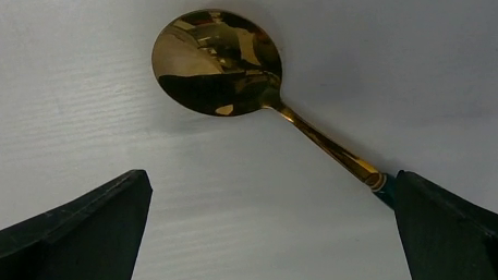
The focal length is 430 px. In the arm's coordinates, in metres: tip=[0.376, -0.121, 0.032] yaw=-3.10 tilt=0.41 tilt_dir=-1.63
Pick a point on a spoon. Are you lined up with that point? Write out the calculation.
Spoon: at (215, 62)
Spot straight below the gripper: (266, 140)
Offset right in the image ≈ -0.018 m
Offset up in the image ≈ 0.036 m
Image right, in the arm's axes = (cos(yaw), sin(yaw)) = (cos(-3.10), sin(-3.10)) = (-0.999, -0.042)
Image up, in the arm's axes = (-sin(yaw), cos(yaw)) = (0.042, -0.999)
Move = offset right * image right + offset up * image up = -0.018 * (-0.999, -0.042) + 0.036 * (0.042, -0.999) = (0.019, -0.035) m
New position = tip + move = (0.376, -0.121) + (0.019, -0.035) = (0.395, -0.156) m
Distance to move = sqrt(0.019^2 + (-0.035)^2) = 0.040 m
Lined up (within 0.02 m)? 0.040 >= 0.02, so no
